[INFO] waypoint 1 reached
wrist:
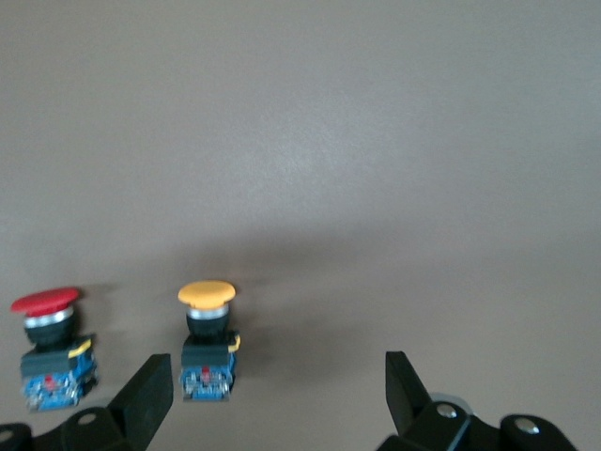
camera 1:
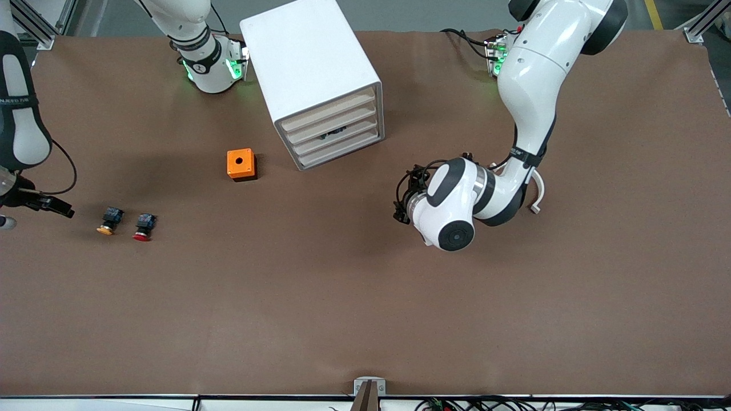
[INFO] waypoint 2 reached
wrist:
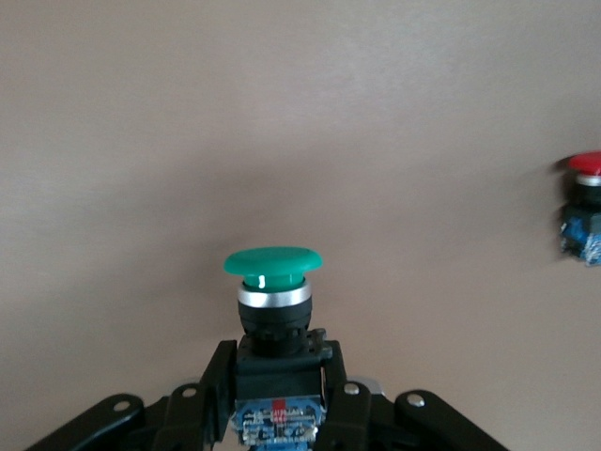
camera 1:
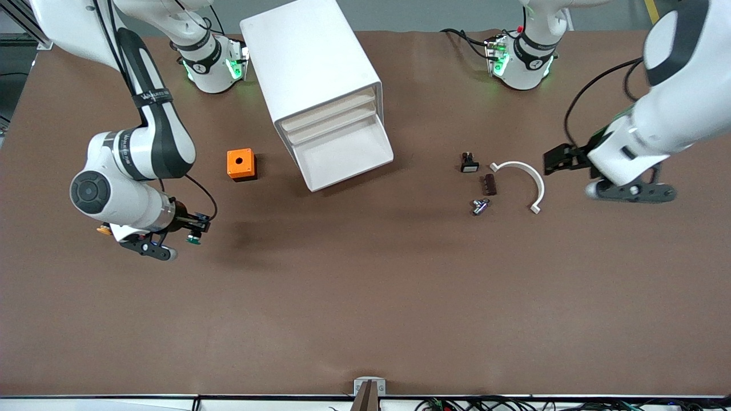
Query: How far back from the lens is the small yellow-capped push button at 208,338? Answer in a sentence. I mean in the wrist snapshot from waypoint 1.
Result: The depth at the small yellow-capped push button at 208,338 is 25.1 cm.
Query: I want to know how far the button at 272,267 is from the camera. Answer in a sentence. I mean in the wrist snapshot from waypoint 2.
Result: The range from the camera to the button at 272,267 is 13.8 cm.
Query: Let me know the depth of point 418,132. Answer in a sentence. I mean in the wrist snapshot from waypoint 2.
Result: The z-distance from the camera to point 418,132 is 26.5 cm.
